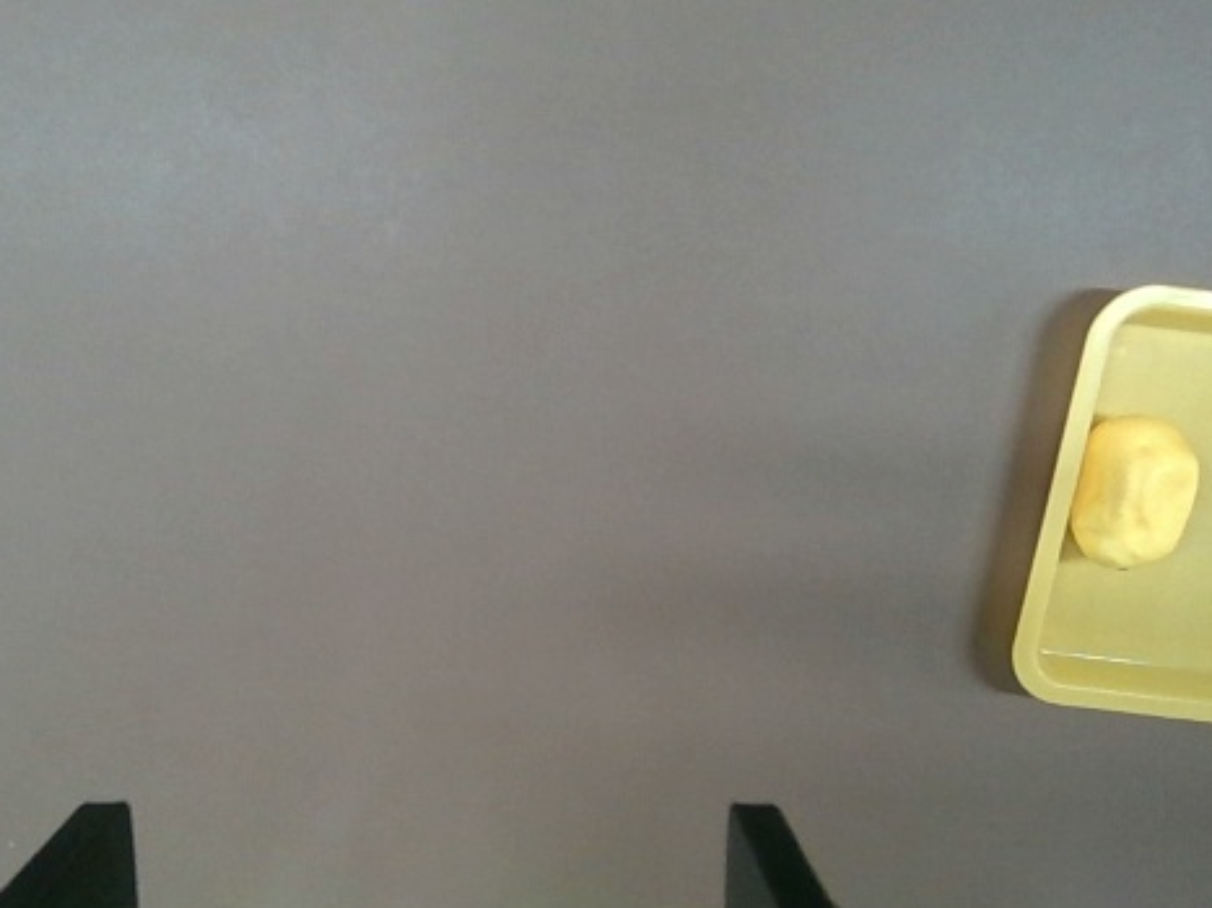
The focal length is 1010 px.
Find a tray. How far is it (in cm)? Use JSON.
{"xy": [1205, 634], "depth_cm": 63.3}
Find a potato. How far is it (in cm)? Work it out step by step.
Pixel: (1138, 491)
Endpoints: (1116, 568), (1154, 419)
Size in pixels = sqrt((1154 - 1116)^2 + (568 - 419)^2) = 154 px
True size ≈ 8.9 cm
Distance from the camera = focal length * true size / size in pixels = 1010 * 8.9 / 154 = 58.4 cm
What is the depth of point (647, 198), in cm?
60.0
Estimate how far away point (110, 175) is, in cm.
61.6
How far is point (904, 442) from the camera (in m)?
0.62
